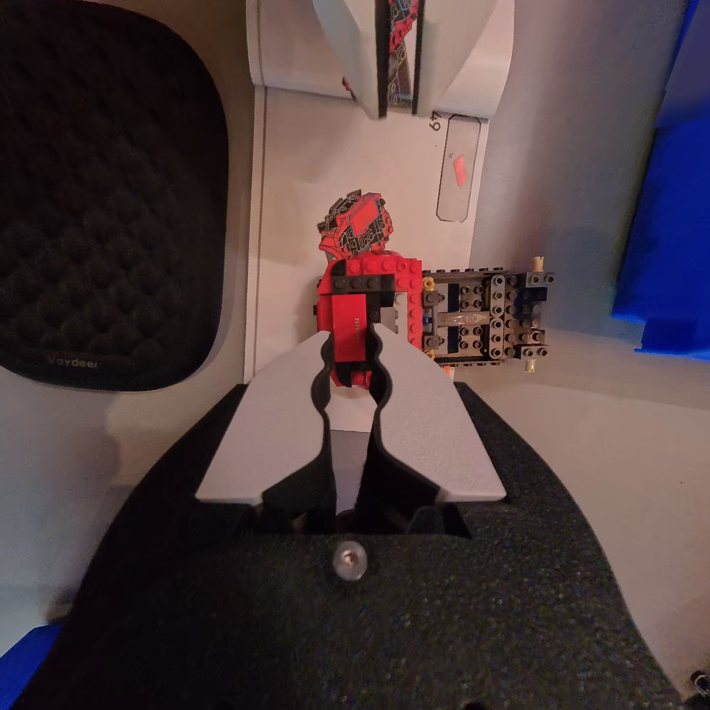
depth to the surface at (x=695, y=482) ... 20.5 centimetres
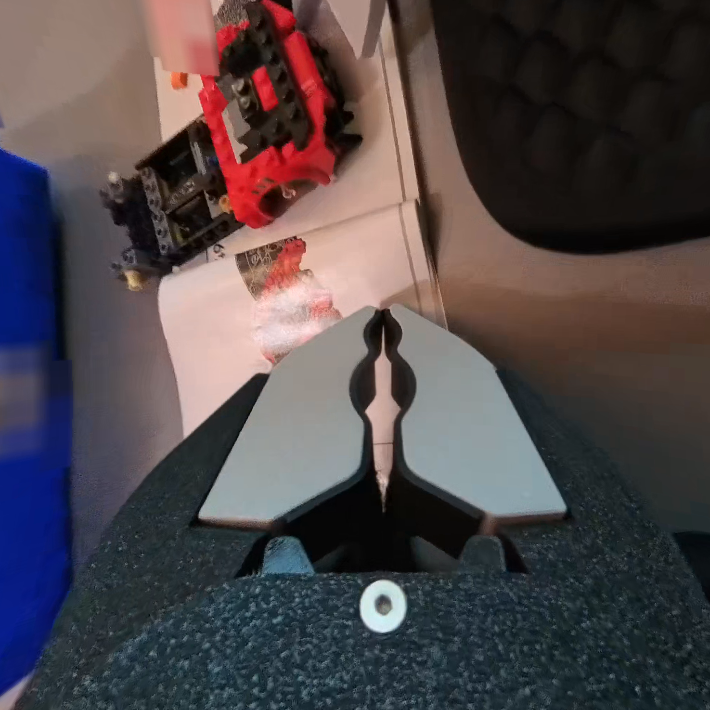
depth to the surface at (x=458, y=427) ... 8.0 centimetres
